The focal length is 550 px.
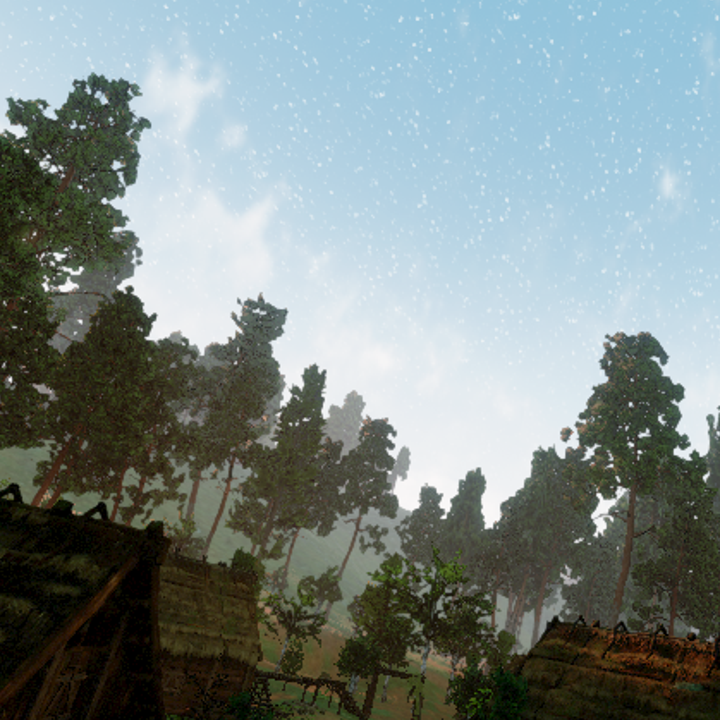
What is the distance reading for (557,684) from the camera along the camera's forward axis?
62.2 feet

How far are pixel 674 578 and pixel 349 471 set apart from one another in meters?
45.0

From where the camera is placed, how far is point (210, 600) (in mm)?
31479

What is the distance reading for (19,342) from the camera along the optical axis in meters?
51.3

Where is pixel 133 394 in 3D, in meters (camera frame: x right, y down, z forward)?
(-21.46, 3.89, 56.33)

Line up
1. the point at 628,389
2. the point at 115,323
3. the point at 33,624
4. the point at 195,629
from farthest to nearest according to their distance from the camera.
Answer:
the point at 628,389 → the point at 115,323 → the point at 195,629 → the point at 33,624

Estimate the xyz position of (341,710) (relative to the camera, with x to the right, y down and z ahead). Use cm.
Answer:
(-131, 2458, 3582)

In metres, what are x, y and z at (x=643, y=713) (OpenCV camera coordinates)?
(9.41, 11.77, 15.82)

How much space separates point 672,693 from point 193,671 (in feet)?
76.8

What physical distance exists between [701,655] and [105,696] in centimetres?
1876

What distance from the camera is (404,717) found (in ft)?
133

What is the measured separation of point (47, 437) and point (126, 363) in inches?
377

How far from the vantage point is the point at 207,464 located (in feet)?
231

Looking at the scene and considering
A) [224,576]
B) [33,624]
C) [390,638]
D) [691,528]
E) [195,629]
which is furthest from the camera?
[691,528]

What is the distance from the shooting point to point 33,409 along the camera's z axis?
2049 inches

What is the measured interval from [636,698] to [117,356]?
51.5 metres

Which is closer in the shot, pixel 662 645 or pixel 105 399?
pixel 662 645

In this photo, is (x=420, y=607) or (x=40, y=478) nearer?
(x=420, y=607)

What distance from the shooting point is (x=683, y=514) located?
212 ft

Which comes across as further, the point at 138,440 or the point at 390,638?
the point at 138,440

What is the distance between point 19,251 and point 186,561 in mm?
32691

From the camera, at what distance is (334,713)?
34.2 meters

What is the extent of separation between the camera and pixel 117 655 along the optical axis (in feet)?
41.2
